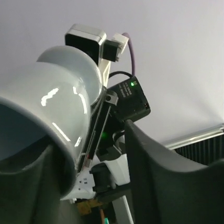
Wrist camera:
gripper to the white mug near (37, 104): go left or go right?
left
